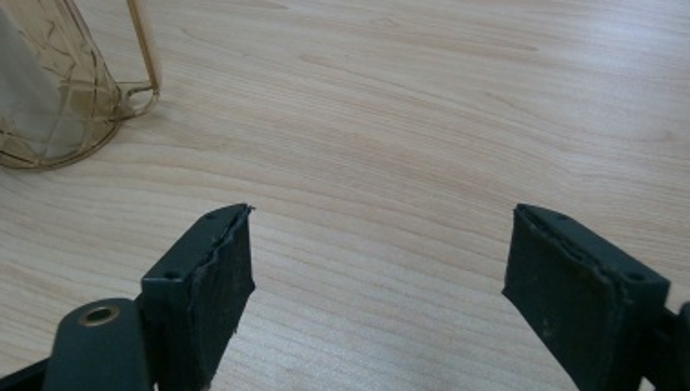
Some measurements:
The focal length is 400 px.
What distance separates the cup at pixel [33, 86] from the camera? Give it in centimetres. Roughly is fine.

17 cm

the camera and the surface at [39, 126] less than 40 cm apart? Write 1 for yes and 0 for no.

1

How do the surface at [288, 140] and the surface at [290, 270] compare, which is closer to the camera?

the surface at [290, 270]

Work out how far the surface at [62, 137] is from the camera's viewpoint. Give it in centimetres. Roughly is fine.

19 cm

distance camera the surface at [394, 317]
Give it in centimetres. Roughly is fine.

15 cm

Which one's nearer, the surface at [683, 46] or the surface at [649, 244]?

the surface at [649, 244]

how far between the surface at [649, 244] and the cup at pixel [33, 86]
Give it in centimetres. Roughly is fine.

27 cm

